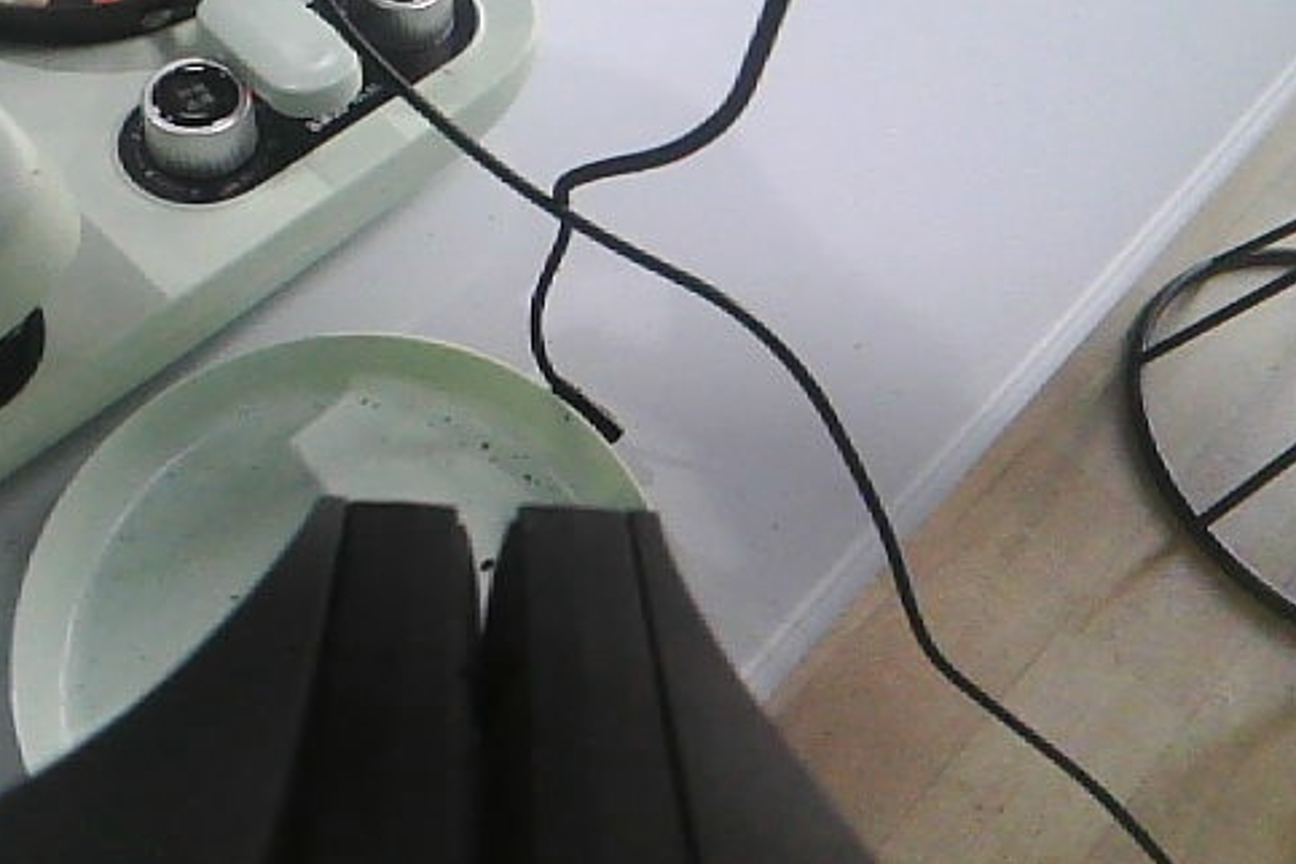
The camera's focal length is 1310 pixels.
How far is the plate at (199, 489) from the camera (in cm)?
38.2
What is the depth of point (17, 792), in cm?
7.3
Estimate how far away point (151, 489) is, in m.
0.40
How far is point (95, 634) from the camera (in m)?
0.38
